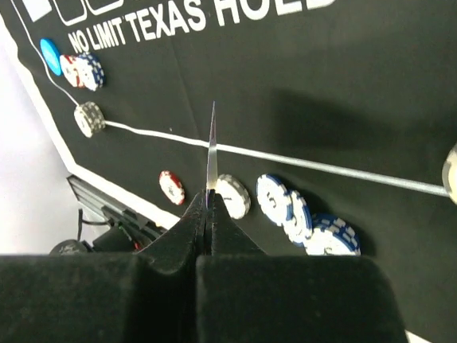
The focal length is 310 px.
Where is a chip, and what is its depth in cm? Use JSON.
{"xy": [235, 196], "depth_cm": 26.6}
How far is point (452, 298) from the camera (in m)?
0.18
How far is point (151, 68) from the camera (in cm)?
28.0
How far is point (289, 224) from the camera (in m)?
0.23
